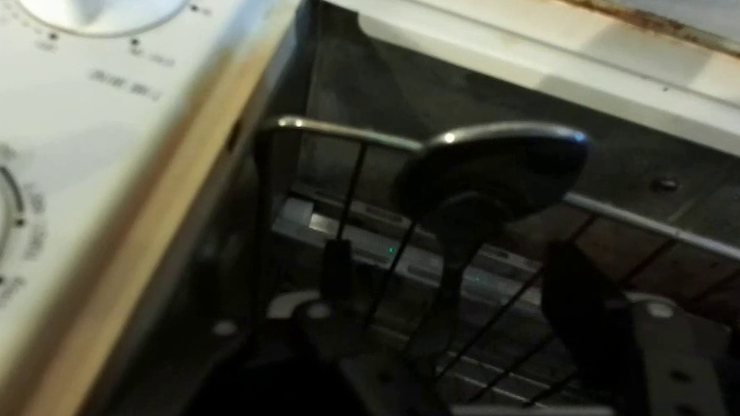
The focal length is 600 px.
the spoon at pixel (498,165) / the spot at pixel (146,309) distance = 7.4 cm
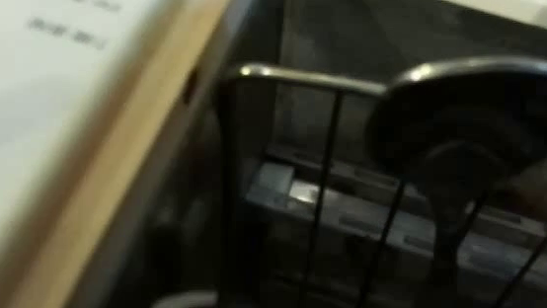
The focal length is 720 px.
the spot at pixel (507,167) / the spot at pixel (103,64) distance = 7.9 cm
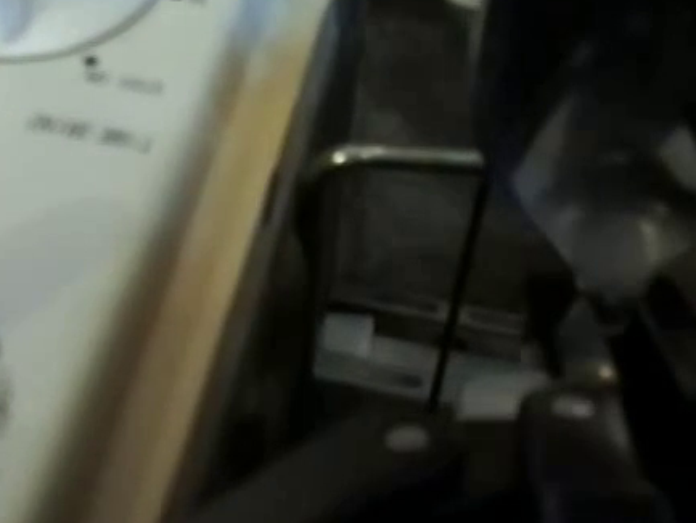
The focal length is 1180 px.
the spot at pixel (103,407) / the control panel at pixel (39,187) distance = 3.0 cm
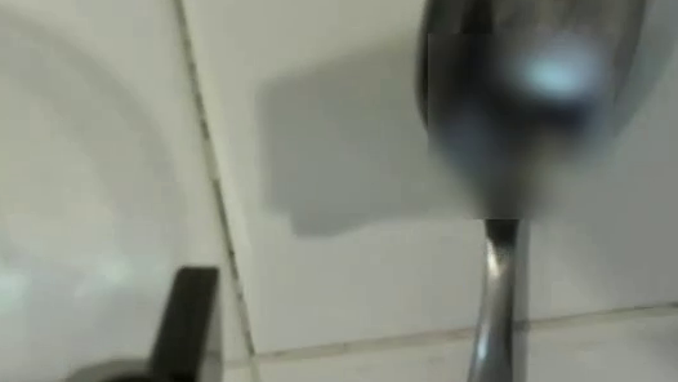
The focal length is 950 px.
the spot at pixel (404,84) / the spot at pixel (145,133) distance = 5.2 cm
